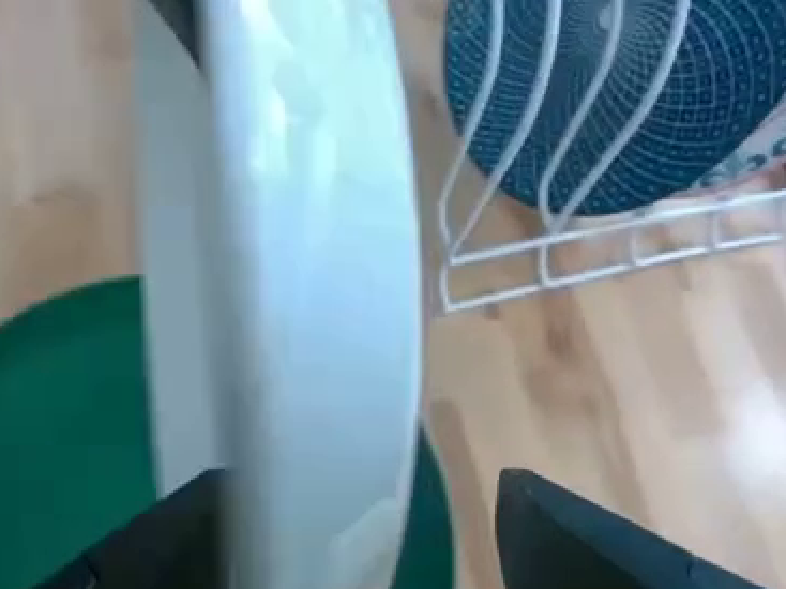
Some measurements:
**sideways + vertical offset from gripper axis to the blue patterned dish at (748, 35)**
right 18.3cm, up 9.2cm

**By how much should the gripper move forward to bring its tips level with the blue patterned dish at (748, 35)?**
25.3cm

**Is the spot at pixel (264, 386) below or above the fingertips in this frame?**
above

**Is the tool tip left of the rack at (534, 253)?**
yes

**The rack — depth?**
43.3cm

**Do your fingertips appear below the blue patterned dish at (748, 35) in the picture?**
yes

